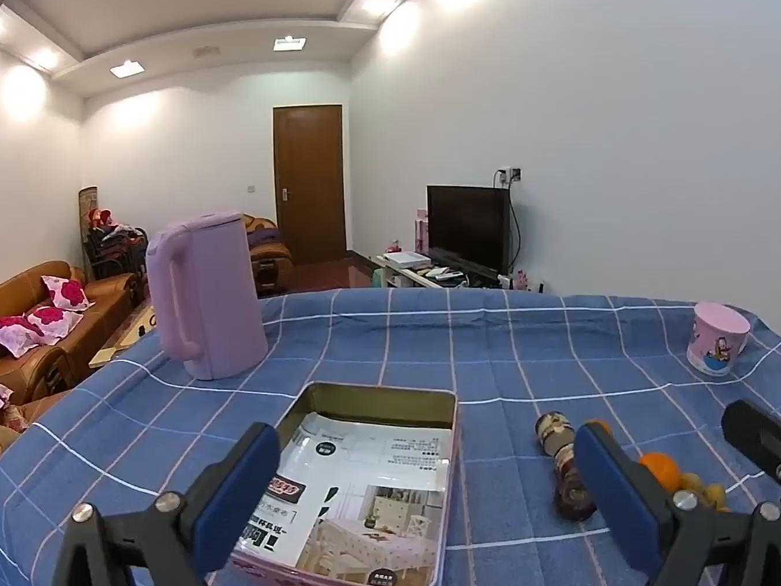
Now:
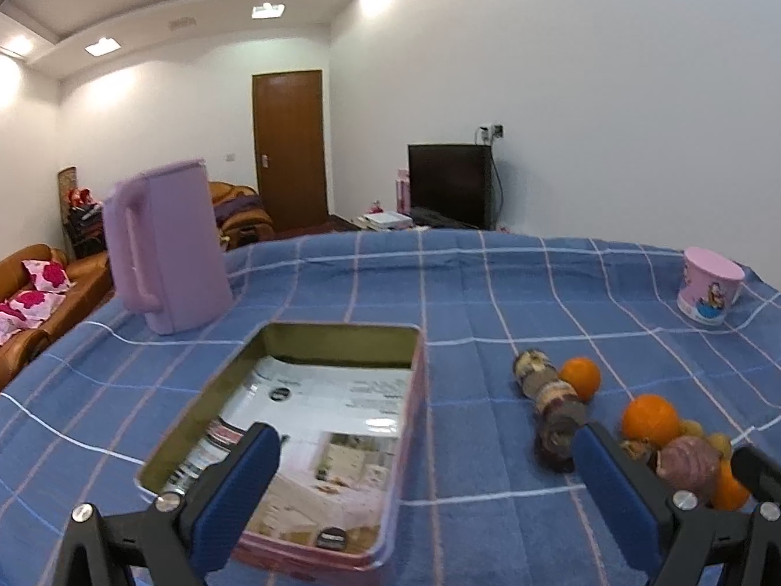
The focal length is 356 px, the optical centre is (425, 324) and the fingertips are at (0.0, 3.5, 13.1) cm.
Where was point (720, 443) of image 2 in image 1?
[715, 493]
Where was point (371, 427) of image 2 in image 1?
[412, 481]
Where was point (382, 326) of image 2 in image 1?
[421, 390]
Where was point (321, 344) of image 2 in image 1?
[363, 404]
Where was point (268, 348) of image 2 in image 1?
[313, 405]
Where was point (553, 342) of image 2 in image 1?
[571, 401]
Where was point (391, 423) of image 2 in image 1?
[430, 478]
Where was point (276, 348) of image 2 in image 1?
[320, 405]
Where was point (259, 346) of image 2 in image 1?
[305, 403]
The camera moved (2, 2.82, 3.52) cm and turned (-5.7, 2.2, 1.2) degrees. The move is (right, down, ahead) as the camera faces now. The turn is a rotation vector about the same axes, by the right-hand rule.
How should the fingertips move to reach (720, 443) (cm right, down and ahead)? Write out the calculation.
Same point in image 1: (715, 493)
Lens distortion: too large to triangulate
Estimated depth ≈ 18.4 cm
Right of the camera ≈ 21.9 cm
Down from the camera ≈ 8.9 cm
From the fingertips = (right, down, depth) - fingertips = (21.9, 8.9, 18.4) - (0.0, 3.5, 13.1) = (21.9, 5.4, 5.3) cm
Would the fingertips close on that exact spot? no
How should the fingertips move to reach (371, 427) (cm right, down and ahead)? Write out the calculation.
Same point in image 1: (412, 481)
Lens distortion: small
Without the rotation = (412, 481) rotated by (5.7, -2.2, -1.2) degrees = (402, 441)
Parallax in x = 402 - 371 = 31 px
Pixels from centre = 402 - 425 = -23 px
Depth = (focal length × move right - pixels from centre × move ahead) / parallax = (356 × 2 - (-23) × 3.52) / 31 = (712 - (-80.96)) / 31 = 792.96 / 31 = 25.6 cm
Right of the camera ≈ -4.1 cm
Down from the camera ≈ 7.7 cm
From the fingertips = (right, down, depth) - fingertips = (-4.1, 7.7, 25.6) - (0.0, 3.5, 13.1) = (-4.1, 4.2, 12.5) cm
Would the fingertips close on that exact spot? no
